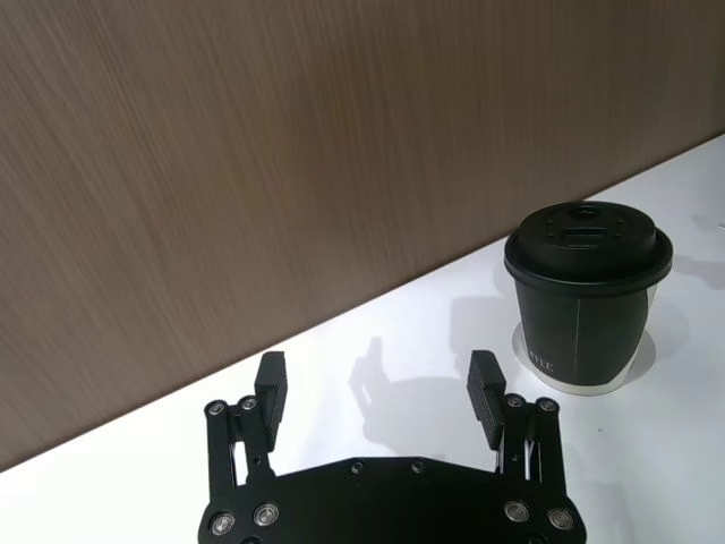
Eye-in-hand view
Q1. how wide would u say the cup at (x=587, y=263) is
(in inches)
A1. 3.4 inches

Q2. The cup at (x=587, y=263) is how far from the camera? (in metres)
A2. 0.227 metres

